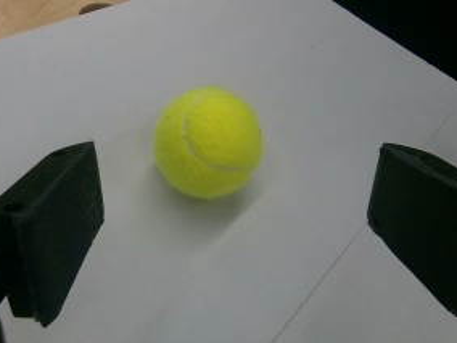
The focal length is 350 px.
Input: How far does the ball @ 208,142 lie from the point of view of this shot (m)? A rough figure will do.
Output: 0.19
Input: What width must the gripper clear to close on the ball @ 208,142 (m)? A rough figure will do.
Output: 0.06
